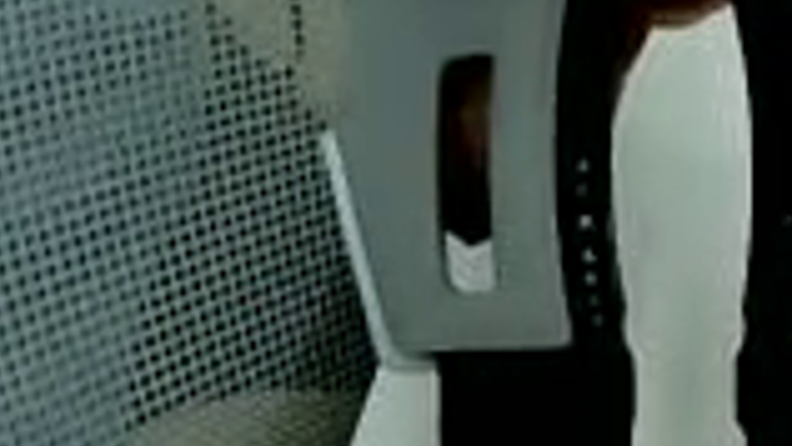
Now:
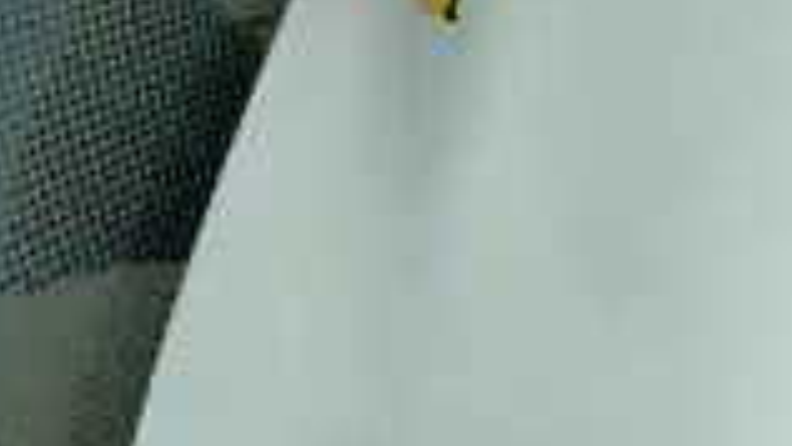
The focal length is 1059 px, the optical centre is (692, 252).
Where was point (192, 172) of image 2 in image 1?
[327, 345]
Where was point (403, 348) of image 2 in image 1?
out of view
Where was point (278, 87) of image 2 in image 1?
hidden
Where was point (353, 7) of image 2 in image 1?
hidden
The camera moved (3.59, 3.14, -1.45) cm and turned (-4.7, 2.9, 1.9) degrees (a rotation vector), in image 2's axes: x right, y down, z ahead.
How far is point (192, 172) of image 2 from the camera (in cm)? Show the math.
Match in image 1: (327, 345)
Lens distortion: too large to triangulate
Depth by eye ≈ 30.9 cm
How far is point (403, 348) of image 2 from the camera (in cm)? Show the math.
Match in image 1: out of view, so can't triangulate
Depth by eye ≈ 23.9 cm
